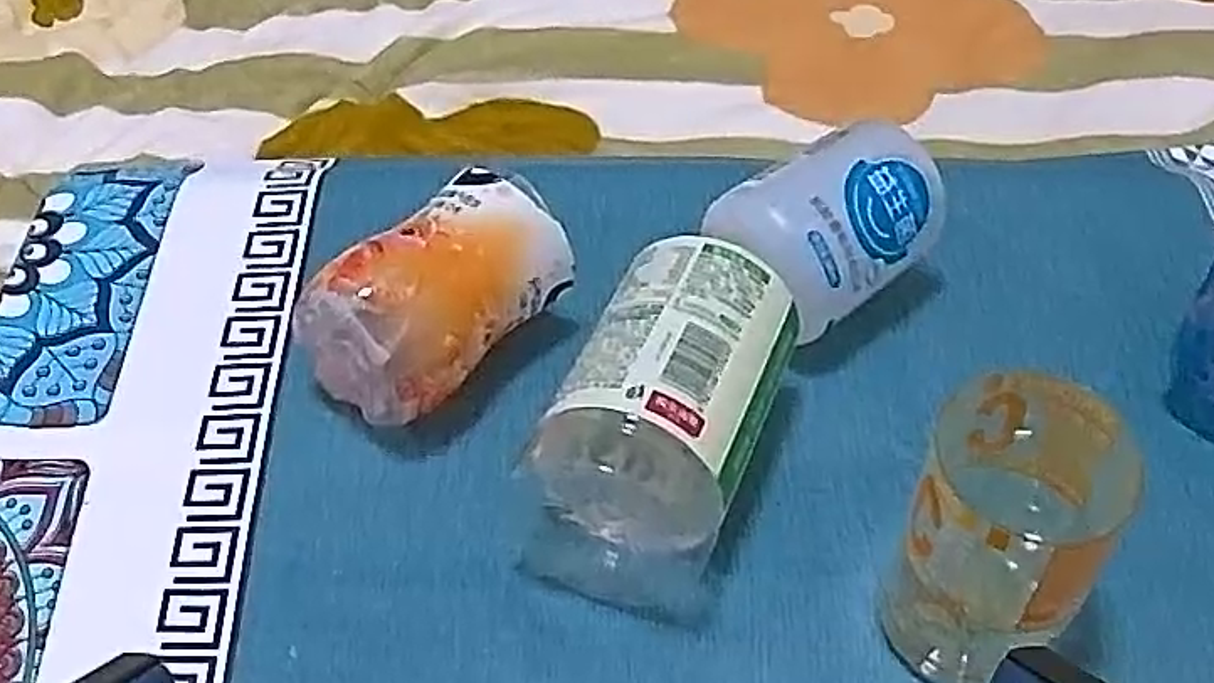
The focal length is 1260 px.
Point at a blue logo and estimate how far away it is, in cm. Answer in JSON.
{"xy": [881, 201], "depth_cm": 42.5}
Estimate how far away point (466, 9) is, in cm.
95.3
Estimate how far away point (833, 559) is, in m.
0.390
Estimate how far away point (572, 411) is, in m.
0.360
